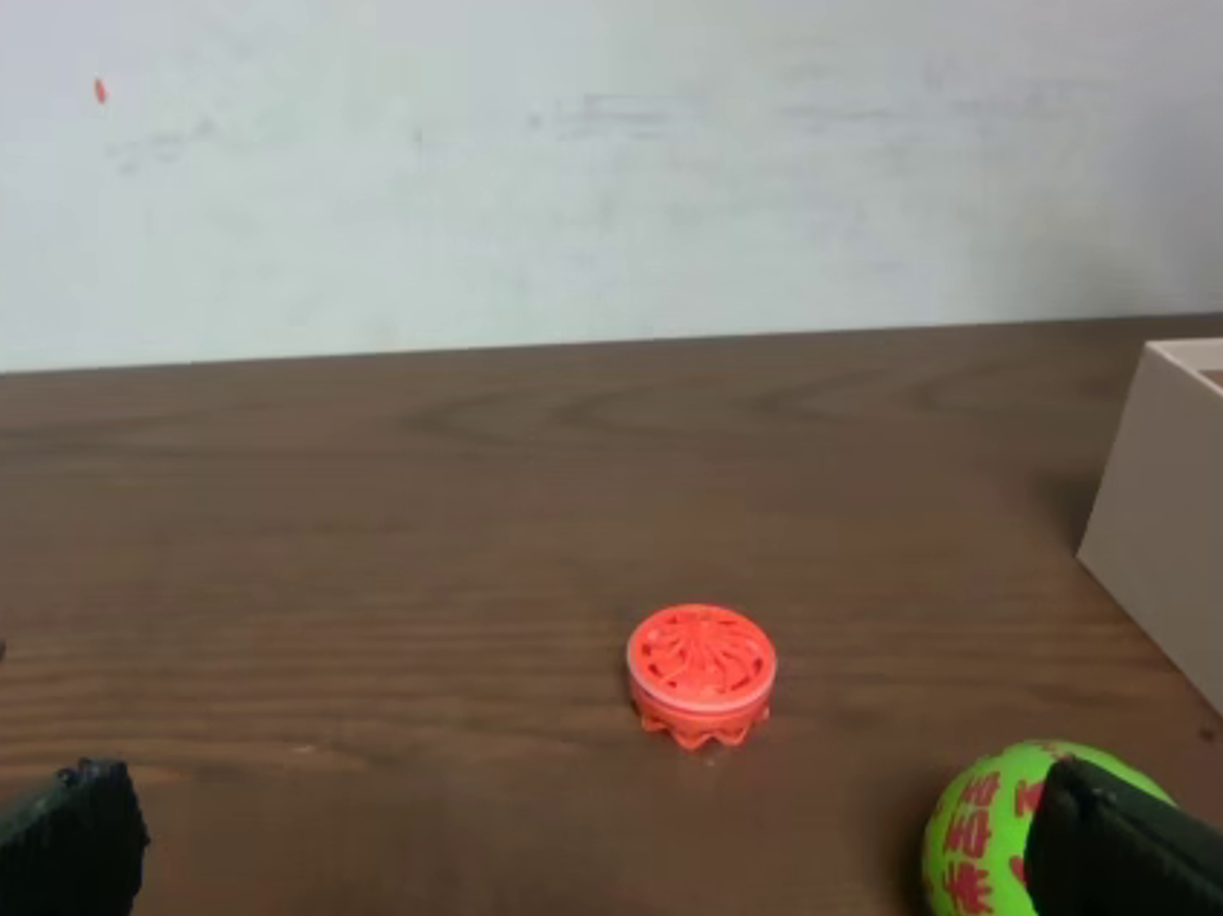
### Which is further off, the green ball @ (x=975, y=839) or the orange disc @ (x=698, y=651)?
orange disc

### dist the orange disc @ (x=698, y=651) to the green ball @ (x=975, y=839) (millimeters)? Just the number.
119

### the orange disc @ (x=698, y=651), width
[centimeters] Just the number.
4.9

